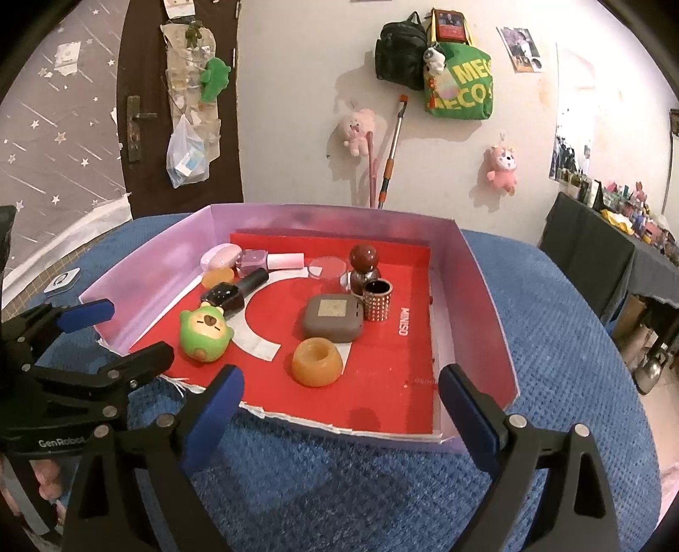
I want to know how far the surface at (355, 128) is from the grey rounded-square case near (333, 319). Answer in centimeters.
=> 113.3
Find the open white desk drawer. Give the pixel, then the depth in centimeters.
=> No open white desk drawer in view.
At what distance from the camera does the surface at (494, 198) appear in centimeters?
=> 113.5
